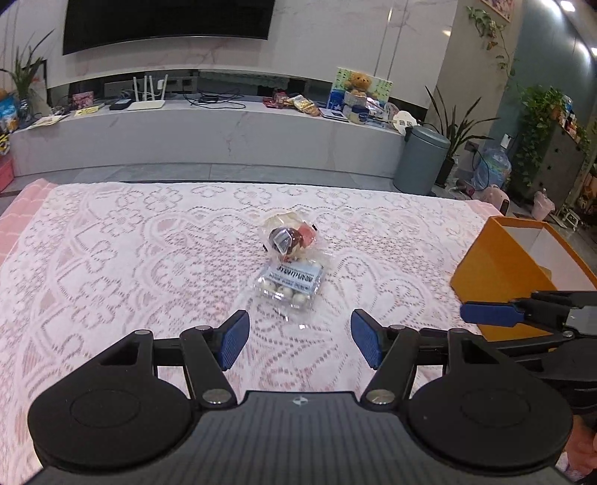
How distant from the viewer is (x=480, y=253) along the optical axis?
0.293m

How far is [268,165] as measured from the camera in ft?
4.836

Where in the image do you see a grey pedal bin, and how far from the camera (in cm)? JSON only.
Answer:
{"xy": [419, 160], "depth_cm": 141.6}

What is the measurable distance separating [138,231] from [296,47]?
1.476 meters

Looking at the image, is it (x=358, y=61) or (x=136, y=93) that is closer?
(x=136, y=93)

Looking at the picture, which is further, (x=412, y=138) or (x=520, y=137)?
(x=520, y=137)

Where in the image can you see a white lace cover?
(131, 262)

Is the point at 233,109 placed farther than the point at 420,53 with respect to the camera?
No

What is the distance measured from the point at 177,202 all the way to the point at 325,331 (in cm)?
27.8

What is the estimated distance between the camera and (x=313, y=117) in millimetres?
1340

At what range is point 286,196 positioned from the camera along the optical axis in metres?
0.441

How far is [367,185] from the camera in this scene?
5.030 ft

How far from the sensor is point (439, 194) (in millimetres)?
1679

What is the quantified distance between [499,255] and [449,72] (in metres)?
1.923

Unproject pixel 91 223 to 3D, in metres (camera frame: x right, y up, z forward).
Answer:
(-0.288, 0.037, 0.305)

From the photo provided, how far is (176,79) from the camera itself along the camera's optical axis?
1.214 metres

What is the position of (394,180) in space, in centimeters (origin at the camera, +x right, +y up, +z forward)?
(58.2, 42.5, 161.2)

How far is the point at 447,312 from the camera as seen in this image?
1.002 ft

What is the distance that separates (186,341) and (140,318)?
0.178m
